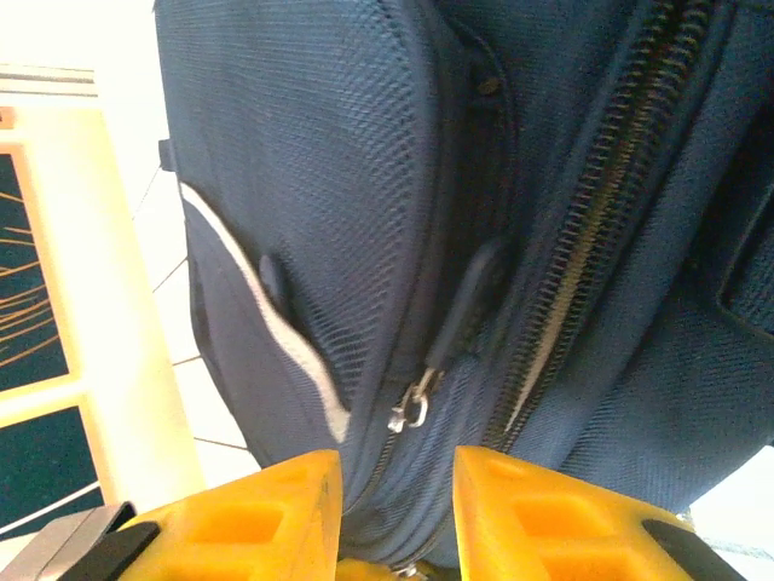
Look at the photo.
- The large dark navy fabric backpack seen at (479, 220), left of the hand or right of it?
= right
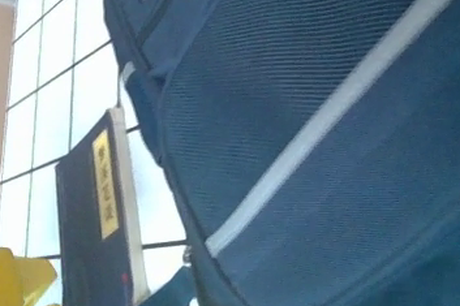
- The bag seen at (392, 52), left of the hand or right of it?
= right
